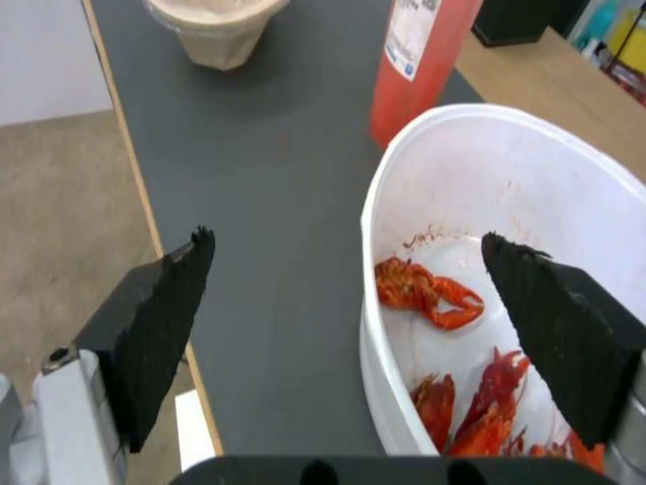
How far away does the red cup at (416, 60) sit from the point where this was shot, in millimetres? I'd estimate 270mm.
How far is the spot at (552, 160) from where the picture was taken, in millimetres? Maybe 247mm.
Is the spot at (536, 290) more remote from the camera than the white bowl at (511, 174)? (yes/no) no
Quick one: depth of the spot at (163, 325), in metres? The spot at (163, 325) sits about 0.087m away.
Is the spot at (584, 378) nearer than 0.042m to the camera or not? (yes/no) no
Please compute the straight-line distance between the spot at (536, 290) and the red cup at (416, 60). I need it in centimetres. It comes to 21.5cm.
